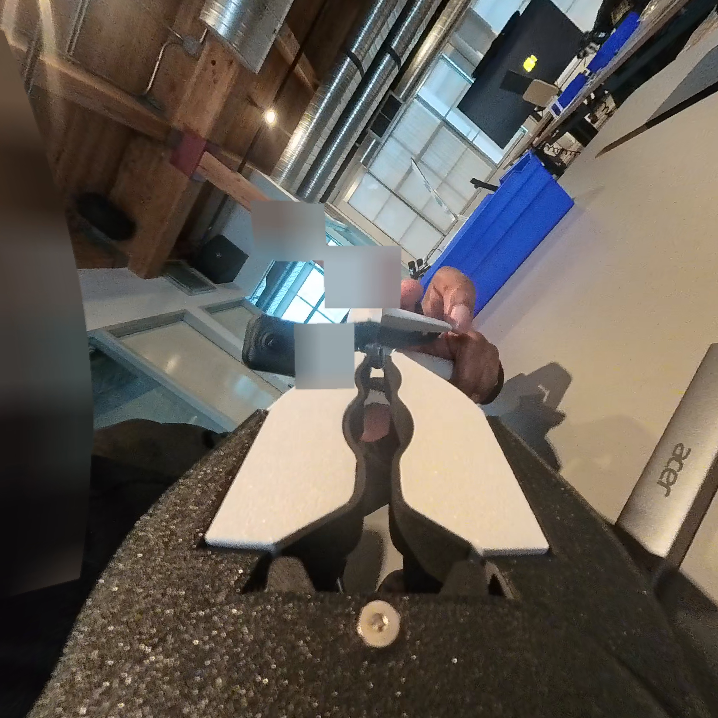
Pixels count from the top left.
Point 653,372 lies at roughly 0.2 m from the camera.
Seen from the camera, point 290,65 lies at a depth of 3.9 m.
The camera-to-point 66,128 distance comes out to 2.6 m.
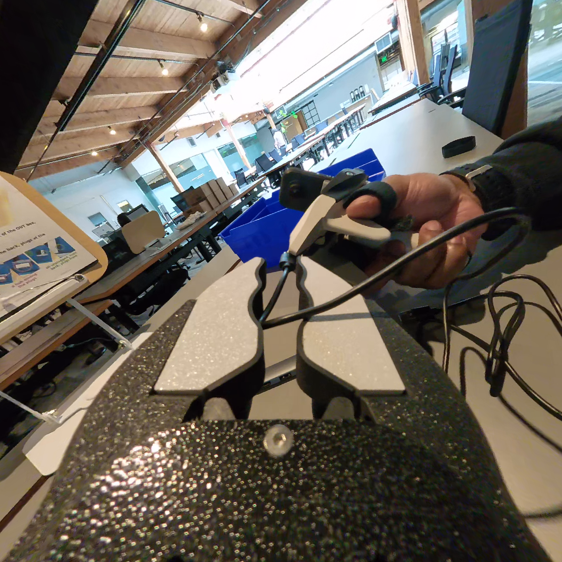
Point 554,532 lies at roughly 0.1 m from the camera.
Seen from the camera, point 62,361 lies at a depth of 1.4 m.
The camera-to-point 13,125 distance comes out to 2.7 m.
